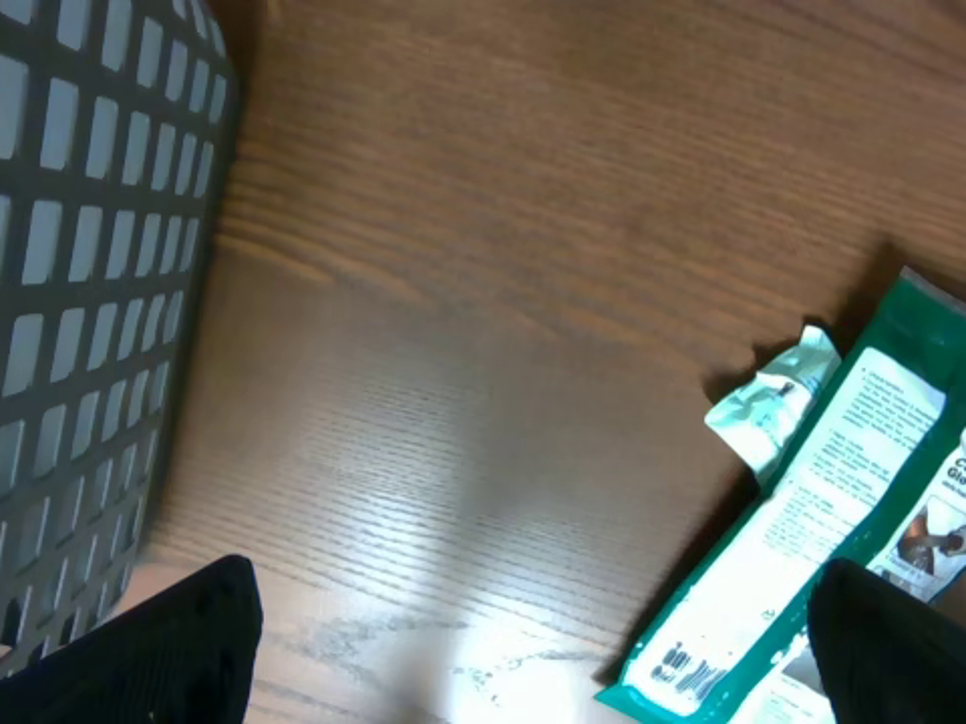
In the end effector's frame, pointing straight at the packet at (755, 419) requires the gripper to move down.
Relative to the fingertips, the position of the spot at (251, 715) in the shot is lower.
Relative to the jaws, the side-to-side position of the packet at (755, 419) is 12.5 cm right.
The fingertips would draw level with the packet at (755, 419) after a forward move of 23.9 cm.
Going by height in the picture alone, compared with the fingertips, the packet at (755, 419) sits higher.
